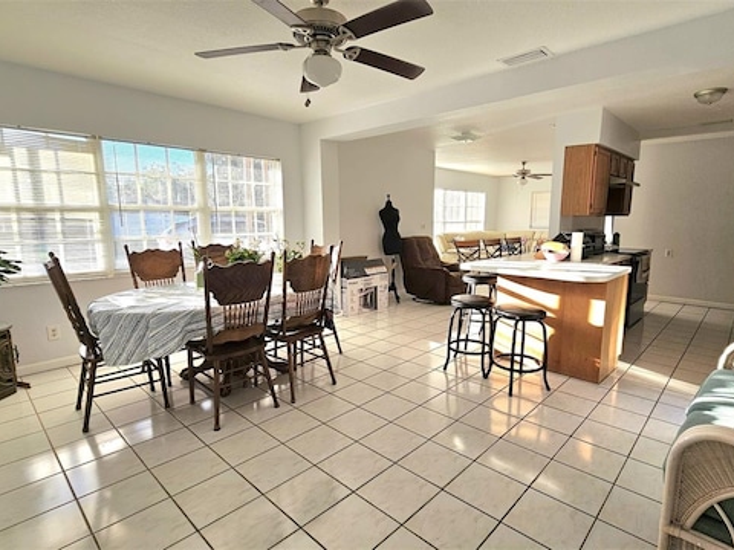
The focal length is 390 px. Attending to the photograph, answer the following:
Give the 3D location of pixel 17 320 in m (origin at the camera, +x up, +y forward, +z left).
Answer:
(-0.37, 3.43, 2.87)

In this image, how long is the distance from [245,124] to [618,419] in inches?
181

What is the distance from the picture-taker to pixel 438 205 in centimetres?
1000

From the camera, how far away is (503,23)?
7.69 feet

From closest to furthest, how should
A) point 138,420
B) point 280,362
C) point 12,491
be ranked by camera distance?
point 12,491, point 138,420, point 280,362

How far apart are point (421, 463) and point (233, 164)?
3884 millimetres

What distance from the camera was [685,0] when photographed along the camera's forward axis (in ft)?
6.73

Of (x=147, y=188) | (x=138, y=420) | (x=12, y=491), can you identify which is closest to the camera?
(x=12, y=491)

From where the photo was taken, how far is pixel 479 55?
2.83m

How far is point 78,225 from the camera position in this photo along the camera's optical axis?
3684 millimetres

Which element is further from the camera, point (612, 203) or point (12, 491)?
point (612, 203)

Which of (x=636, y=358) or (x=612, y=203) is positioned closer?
(x=636, y=358)

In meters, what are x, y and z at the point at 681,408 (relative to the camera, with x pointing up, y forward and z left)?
(-0.91, 2.55, -2.15)

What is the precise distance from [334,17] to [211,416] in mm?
2479

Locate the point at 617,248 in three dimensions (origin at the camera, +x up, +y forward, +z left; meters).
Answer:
(0.36, 5.04, -3.36)

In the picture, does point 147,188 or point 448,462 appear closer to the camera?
point 448,462

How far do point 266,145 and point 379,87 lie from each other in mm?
1797

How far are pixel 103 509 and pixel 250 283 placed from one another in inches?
50.1

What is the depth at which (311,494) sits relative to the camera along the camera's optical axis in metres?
1.89

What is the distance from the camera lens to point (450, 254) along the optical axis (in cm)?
784

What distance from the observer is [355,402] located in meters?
2.79

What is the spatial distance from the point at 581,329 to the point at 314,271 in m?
2.11

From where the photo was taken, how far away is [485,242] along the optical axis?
7678mm
